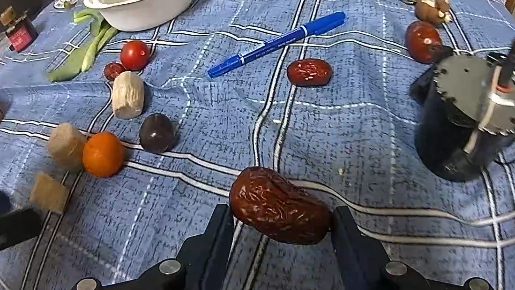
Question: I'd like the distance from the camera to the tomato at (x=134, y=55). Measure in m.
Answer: Its depth is about 0.235 metres.

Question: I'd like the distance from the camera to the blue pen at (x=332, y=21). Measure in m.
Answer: Its depth is about 0.250 metres.

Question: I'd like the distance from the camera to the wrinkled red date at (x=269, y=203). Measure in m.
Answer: Its depth is about 0.111 metres.

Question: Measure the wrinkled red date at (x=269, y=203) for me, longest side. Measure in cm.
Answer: Somewhere around 4.3 centimetres.

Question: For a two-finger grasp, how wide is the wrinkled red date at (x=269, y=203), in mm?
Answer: 23 millimetres or so.

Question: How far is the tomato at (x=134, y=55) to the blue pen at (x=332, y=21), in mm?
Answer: 187 millimetres or so.

